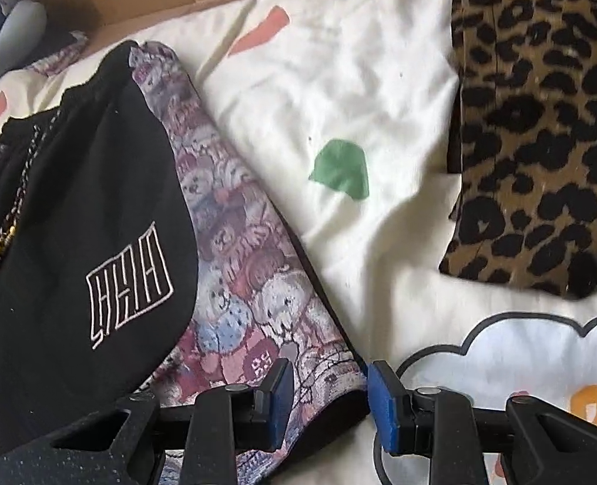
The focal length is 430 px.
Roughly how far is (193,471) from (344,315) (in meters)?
0.168

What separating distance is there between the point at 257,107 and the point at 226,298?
183 mm

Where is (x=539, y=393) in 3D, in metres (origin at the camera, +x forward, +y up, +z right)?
(0.175, -0.070, 0.112)

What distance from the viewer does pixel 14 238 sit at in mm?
394

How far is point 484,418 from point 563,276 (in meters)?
0.131

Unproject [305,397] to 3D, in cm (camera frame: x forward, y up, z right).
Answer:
(18.8, -6.9, 0.3)

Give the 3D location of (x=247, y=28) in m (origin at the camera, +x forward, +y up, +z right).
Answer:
(0.457, 0.244, -0.062)

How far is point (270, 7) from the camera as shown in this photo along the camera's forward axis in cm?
46.0

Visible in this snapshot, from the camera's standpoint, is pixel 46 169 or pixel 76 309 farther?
pixel 46 169

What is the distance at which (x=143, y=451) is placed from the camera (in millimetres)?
71

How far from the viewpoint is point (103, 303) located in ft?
1.019

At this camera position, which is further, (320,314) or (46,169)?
(46,169)

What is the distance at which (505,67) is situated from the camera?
20.4 centimetres

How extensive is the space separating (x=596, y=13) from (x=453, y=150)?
12.9 cm

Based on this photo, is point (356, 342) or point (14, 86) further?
point (14, 86)

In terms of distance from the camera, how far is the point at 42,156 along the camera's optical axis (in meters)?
0.445

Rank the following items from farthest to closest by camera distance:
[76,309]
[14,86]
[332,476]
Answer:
[14,86] → [76,309] → [332,476]

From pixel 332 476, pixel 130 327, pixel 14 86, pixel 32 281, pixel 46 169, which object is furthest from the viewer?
pixel 14 86

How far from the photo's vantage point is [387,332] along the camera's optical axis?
21.8 cm

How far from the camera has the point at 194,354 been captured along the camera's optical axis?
0.816ft

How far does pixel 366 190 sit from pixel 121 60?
38.7cm

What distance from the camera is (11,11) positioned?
2.351 ft

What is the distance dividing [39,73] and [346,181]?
720 millimetres
